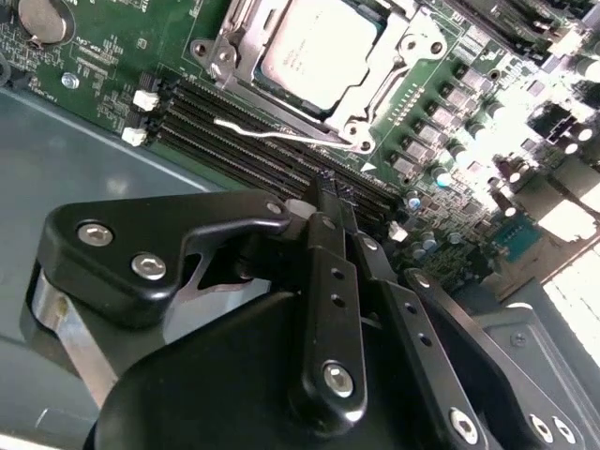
Guess how far the surface at (371, 142) is from the lens. Measure in m. Just the number. 0.195
From this vantage point, how far off is the surface at (583, 217) (m)? Just the number. 0.182
Which is the far one, the surface at (143, 184) or the surface at (118, 230)? surface at (143, 184)
For this image, determine the depth of the surface at (467, 332). Measure in m. Just the number. 0.099
What's the range from the camera to the surface at (63, 164) (m)? Just the number. 0.188
